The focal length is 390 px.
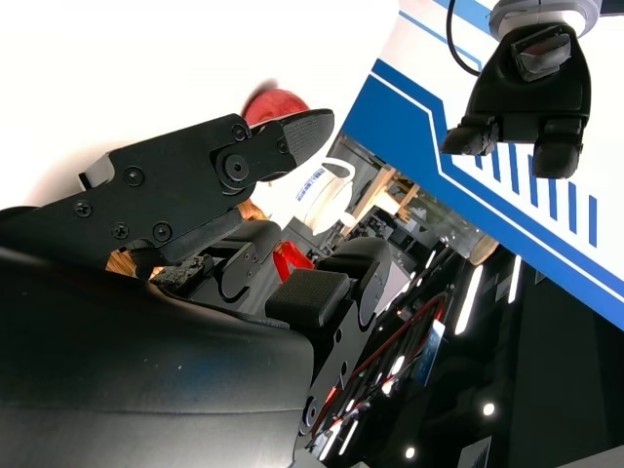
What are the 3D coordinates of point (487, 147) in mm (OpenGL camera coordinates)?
(150, 77, -331)

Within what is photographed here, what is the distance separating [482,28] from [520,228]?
1.943 ft

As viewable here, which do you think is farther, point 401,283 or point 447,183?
point 401,283

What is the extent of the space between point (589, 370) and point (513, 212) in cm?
263.3

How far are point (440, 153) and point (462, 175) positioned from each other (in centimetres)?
9.7

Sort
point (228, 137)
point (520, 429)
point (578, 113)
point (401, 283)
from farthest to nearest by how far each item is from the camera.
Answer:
point (520, 429)
point (401, 283)
point (578, 113)
point (228, 137)

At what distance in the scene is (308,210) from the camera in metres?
0.525

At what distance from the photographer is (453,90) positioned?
42.89 inches

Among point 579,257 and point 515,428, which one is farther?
point 515,428

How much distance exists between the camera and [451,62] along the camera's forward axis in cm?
105.7

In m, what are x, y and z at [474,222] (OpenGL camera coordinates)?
(0.522, 0.046, -1.256)

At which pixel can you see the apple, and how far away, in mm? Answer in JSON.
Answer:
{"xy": [276, 101], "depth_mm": 375}

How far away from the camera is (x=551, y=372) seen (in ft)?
10.562

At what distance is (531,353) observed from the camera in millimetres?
3532

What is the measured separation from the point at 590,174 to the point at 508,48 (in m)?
0.907

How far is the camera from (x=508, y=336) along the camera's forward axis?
3.901m

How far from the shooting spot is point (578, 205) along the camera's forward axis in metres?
1.070

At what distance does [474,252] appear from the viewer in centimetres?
162.0
